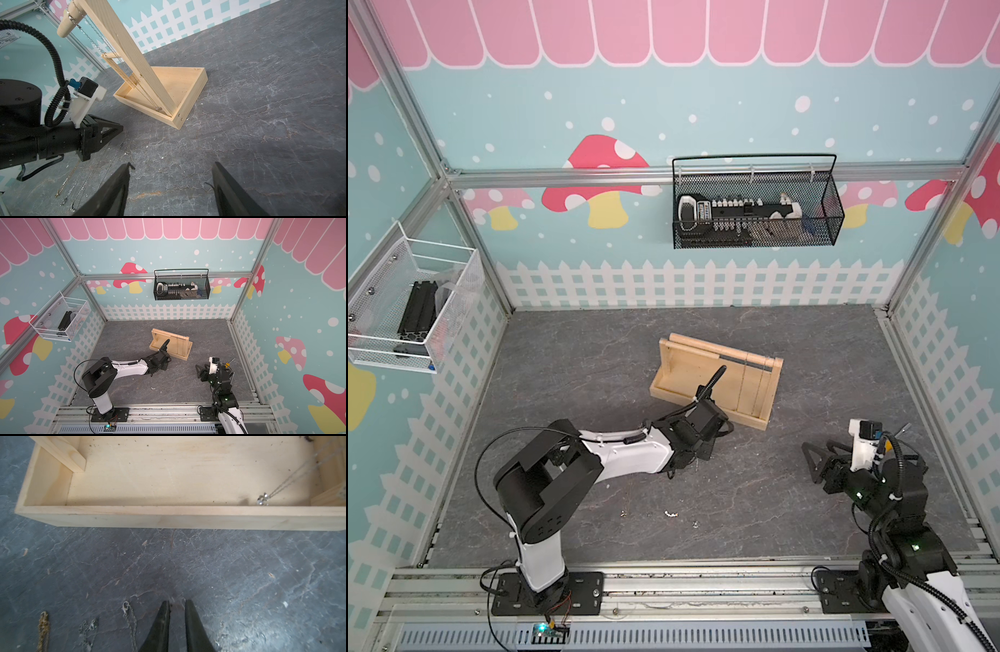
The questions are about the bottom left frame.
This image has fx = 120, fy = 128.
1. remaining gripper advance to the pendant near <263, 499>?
It's 7.2 centimetres.
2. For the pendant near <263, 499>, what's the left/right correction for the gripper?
From here, 9.5 centimetres to the right.
